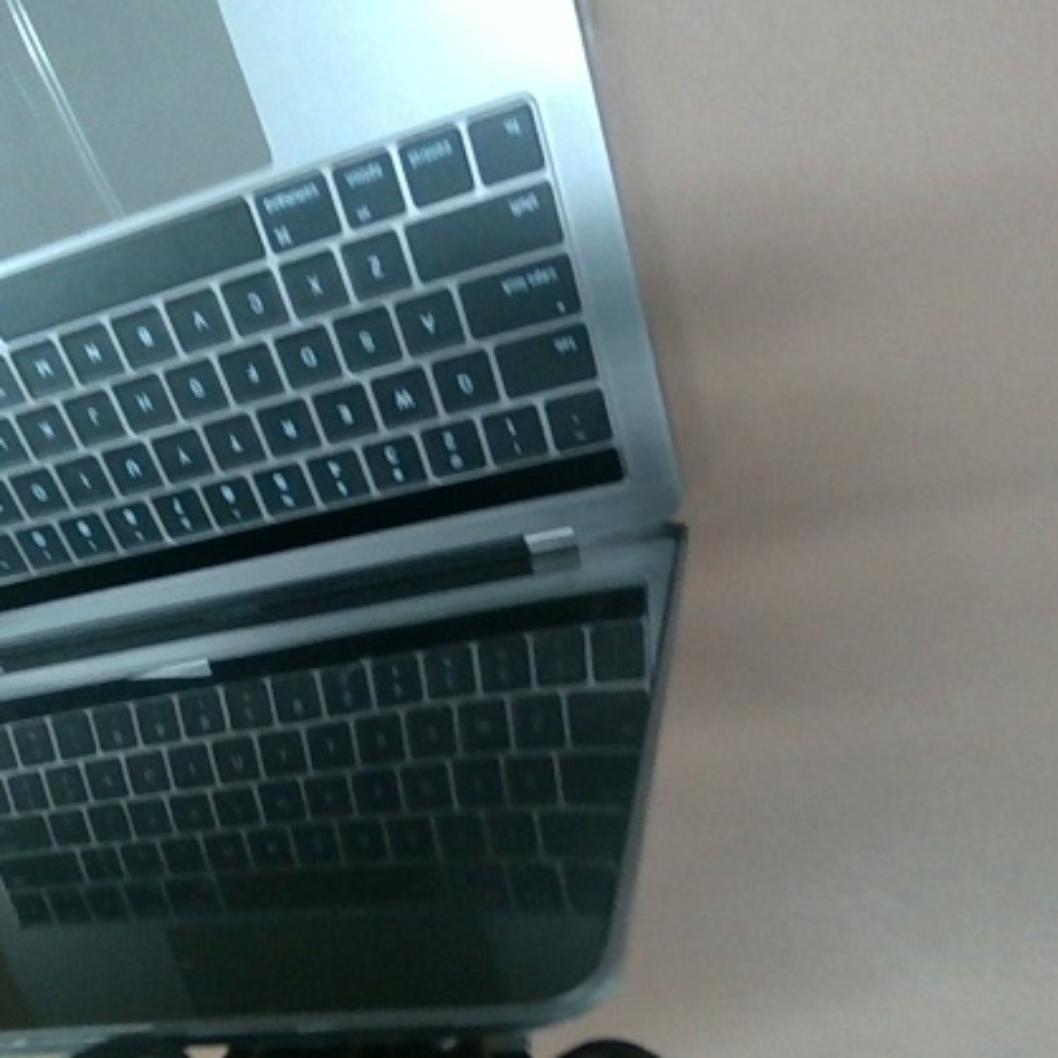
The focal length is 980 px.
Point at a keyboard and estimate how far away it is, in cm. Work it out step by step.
Location: (348, 348)
Edge pixels: (137, 232), (228, 561)
Apparent span = √((228 - 137)² + (561 - 232)²) = 341 px
Actual span ≈ 10.2 cm
Distance from the camera = focal length · actual span / apparent span = 980 · 10.2 / 341 = 29.3 cm
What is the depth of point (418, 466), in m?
0.291
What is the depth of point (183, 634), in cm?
32.5
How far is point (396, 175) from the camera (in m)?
0.252
